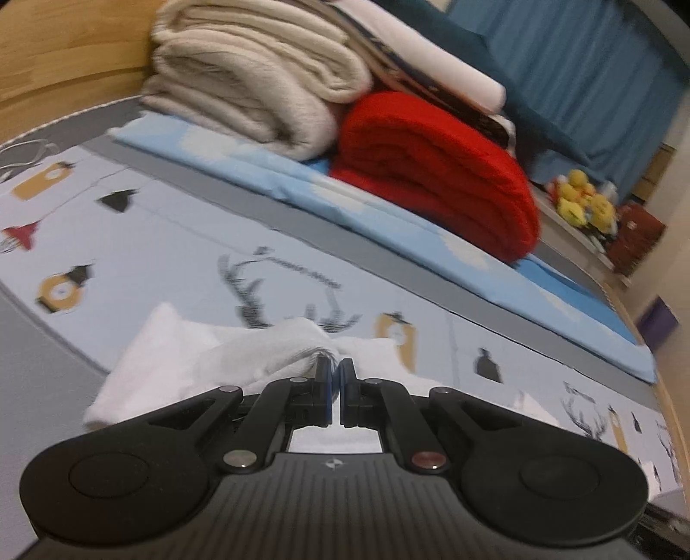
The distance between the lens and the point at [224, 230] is 0.448 m.
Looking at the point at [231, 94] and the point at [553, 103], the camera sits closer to the point at [231, 94].
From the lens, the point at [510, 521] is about 0.038 m away.
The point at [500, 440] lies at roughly 0.062 m from the camera.
